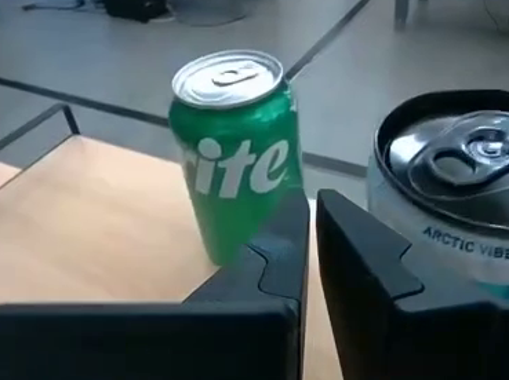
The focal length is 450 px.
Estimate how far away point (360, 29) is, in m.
2.81
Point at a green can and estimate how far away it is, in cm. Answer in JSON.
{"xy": [232, 109], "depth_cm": 20.2}
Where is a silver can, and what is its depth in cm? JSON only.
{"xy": [498, 172], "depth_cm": 9.8}
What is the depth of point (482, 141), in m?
0.11
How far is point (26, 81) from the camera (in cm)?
265.5
